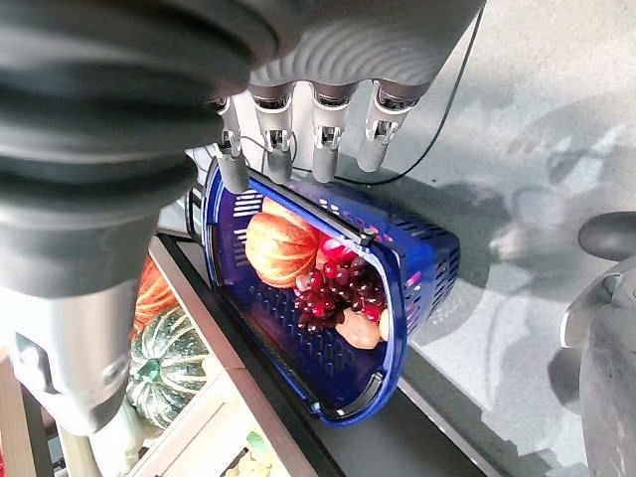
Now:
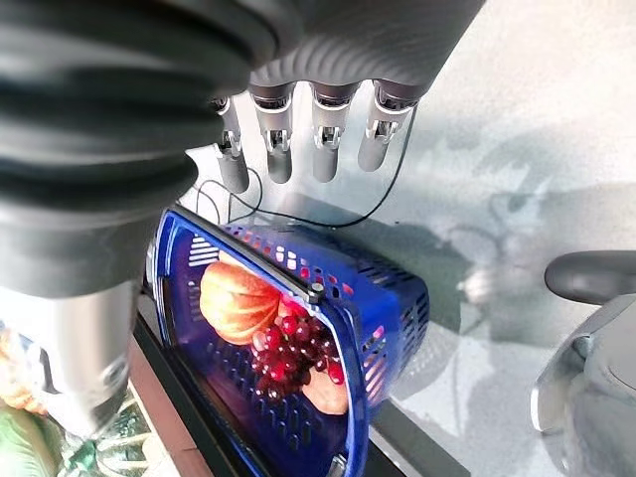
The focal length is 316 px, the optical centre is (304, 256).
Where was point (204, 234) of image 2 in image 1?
[258, 183]
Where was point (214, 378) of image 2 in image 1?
[257, 314]
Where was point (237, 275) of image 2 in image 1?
[281, 225]
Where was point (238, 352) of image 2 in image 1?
[277, 294]
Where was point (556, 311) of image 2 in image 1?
[586, 268]
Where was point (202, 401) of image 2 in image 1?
[249, 333]
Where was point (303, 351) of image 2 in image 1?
[341, 293]
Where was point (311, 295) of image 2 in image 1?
[363, 238]
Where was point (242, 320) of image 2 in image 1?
[285, 266]
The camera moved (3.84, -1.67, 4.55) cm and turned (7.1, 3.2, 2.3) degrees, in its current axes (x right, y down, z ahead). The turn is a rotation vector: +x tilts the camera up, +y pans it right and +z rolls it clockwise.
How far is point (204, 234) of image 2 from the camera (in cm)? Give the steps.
In image 1: (258, 183)
Lens distortion: small
Without the rotation = (258, 183) rotated by (-7.1, -3.2, -2.3) degrees = (239, 225)
Parallax in x = 239 − 204 = 35 px
Pixels from centre = 239 − 304 = -65 px
Depth = (focal length × move right − pixels from centre × move ahead) / parallax = (316 × 3.84 − (-65) × 4.55) / 35 = (1213.44 − (-295.75)) / 35 = 1509.19 / 35 = 43.1 cm
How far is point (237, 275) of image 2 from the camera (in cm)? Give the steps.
In image 1: (281, 225)
Lens distortion: small
Without the rotation = (281, 225) rotated by (-7.1, -3.2, -2.3) degrees = (263, 265)
Parallax in x = 263 − 237 = 26 px
Pixels from centre = 263 − 304 = -41 px
Depth = (focal length × move right − pixels from centre × move ahead) / parallax = (316 × 3.84 − (-41) × 4.55) / 26 = (1213.44 − (-186.55)) / 26 = 1399.99 / 26 = 53.8 cm
